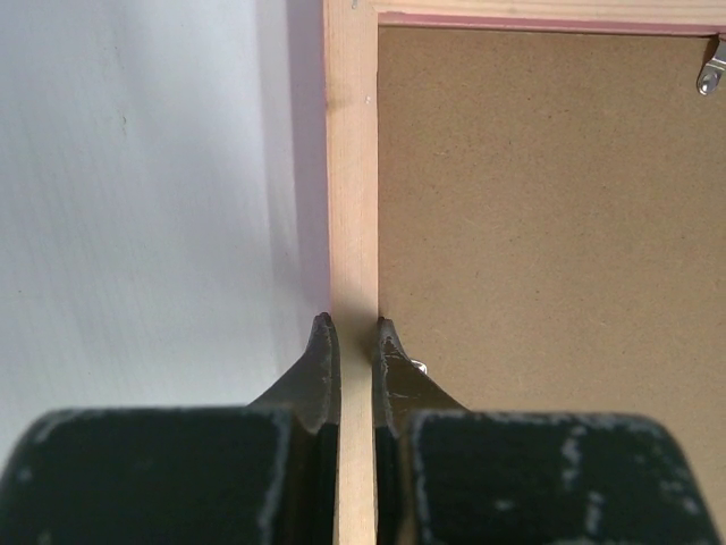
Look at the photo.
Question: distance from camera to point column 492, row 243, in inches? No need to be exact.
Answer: 6 inches

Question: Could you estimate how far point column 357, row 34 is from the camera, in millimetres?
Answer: 120 millimetres

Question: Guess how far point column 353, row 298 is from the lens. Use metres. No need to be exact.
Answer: 0.14 metres

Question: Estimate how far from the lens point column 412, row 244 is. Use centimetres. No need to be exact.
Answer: 15 centimetres

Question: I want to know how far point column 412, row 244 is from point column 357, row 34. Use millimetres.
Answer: 64 millimetres

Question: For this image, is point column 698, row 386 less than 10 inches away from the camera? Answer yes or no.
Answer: yes

